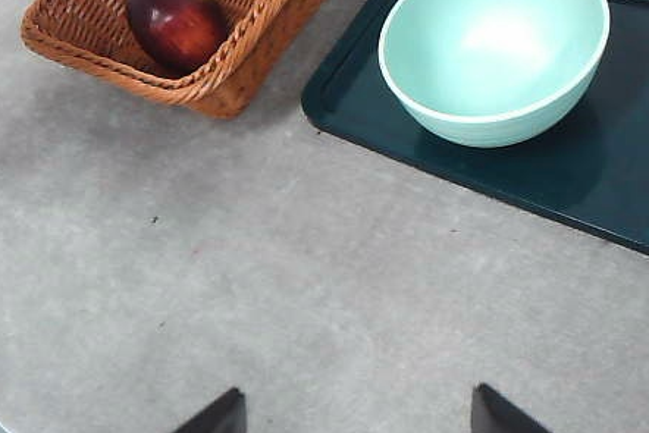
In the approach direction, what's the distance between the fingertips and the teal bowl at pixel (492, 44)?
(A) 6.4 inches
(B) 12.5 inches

B

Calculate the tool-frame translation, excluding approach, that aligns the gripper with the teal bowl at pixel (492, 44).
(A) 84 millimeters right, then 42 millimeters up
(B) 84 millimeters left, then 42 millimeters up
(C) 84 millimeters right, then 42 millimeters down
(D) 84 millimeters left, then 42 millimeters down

A

